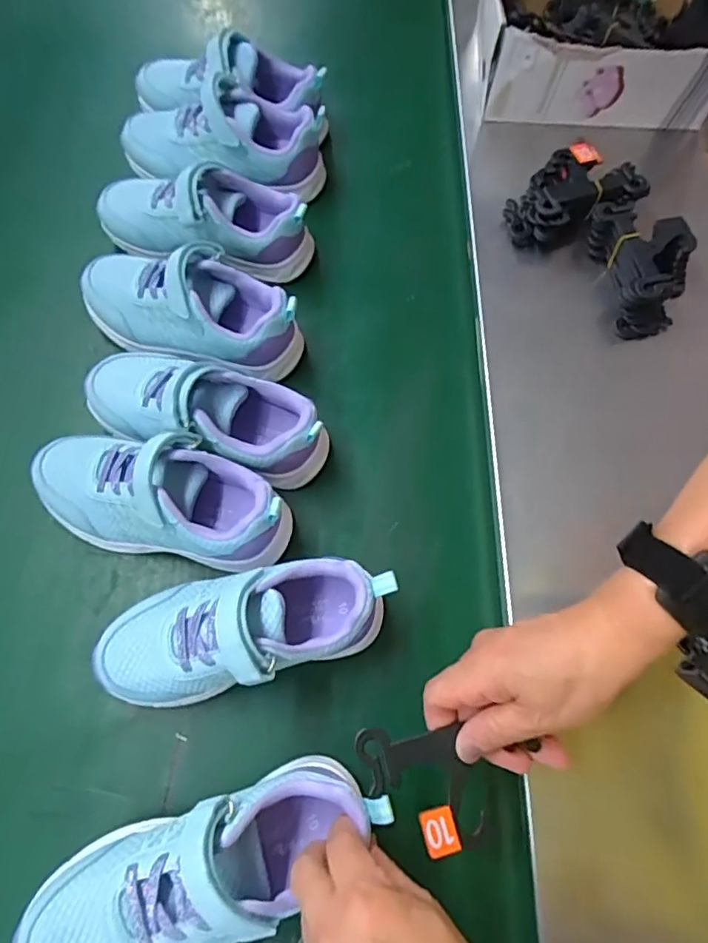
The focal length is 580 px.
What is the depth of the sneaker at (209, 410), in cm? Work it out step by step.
Opposite edges: (86, 376), (329, 456)
Actual span parallel to the image plane ≈ 19.2 cm
Span in the image = √((329 - 86)² + (456 - 376)²) = 256 px
Distance = focal length × actual span / span in the image = 580 × 19.2 / 256 = 43.5 cm
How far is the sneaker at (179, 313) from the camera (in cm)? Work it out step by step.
Opposite edges: (80, 281), (300, 328)
Actual span parallel to the image plane ≈ 18.4 cm
Span in the image = √((300 - 80)² + (328 - 281)²) = 225 px
Distance = focal length × actual span / span in the image = 580 × 18.4 / 225 = 47.4 cm
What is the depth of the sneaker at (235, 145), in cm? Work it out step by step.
Opposite edges: (120, 137), (326, 170)
Actual span parallel to the image plane ≈ 19.6 cm
Span in the image = √((326 - 120)² + (170 - 137)²) = 209 px
Distance = focal length × actual span / span in the image = 580 × 19.6 / 209 = 54.4 cm
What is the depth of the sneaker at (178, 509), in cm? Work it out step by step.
Opposite edges: (31, 473), (293, 519)
Actual span parallel to the image plane ≈ 18.9 cm
Span in the image = √((293 - 31)² + (519 - 473)²) = 266 px
Distance = focal length × actual span / span in the image = 580 × 18.9 / 266 = 41.2 cm
